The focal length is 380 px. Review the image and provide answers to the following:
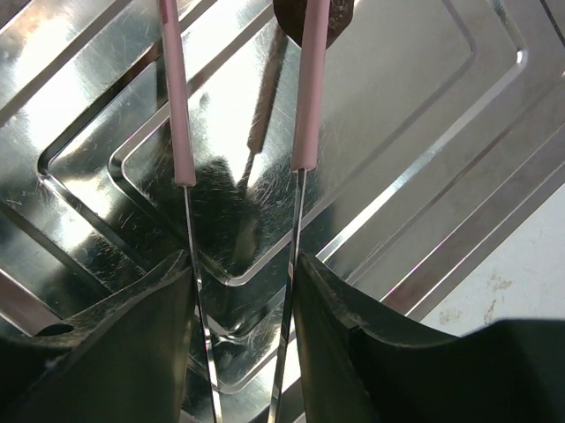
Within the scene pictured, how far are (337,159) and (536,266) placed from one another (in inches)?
5.88

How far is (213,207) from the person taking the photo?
18.2 centimetres

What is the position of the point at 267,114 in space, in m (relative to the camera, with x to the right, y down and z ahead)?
(-0.008, -0.046, 0.180)

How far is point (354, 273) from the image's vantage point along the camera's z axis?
211 mm

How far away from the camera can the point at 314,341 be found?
0.317ft

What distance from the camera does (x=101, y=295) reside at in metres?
0.176

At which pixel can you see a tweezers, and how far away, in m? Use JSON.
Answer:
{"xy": [180, 106], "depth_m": 0.146}

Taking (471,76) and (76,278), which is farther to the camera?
(471,76)

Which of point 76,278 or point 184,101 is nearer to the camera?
point 184,101

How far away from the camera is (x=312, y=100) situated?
0.463ft

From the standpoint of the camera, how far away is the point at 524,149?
0.736ft

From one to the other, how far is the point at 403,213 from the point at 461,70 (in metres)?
0.079

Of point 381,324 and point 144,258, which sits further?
point 144,258

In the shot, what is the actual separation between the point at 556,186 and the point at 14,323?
291mm

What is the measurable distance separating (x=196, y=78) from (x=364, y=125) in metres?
0.085

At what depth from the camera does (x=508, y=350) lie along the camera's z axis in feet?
0.112

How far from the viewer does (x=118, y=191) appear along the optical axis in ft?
0.554

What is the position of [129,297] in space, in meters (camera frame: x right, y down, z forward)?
(-0.037, 0.021, 0.091)
